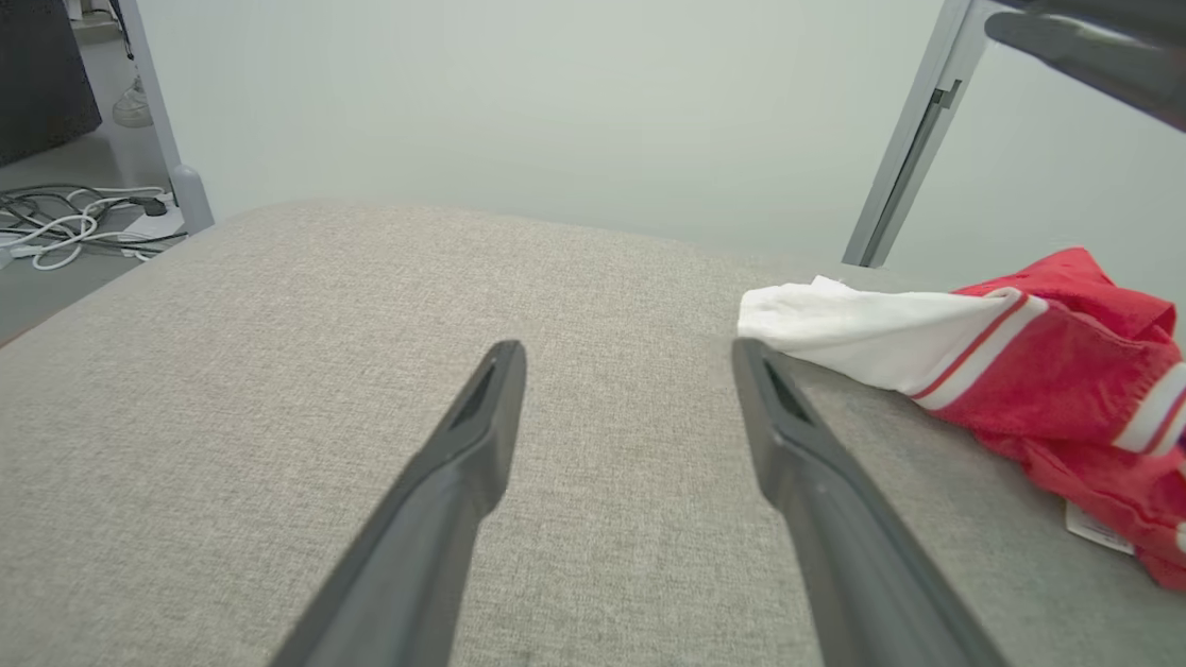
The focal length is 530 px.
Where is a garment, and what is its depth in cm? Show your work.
Pixel: (1045, 378)
Edges: (1020, 464), (1121, 288)
Apparent size = √((1121 − 1020)² + (464 − 288)²) = 203 px
Physical size ≈ 9.6 cm
Depth = focal length × physical size ÷ apparent size = 530 × 9.6 ÷ 203 = 25.1 cm
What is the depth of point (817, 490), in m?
0.071
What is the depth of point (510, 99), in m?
0.666
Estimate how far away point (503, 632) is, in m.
0.169
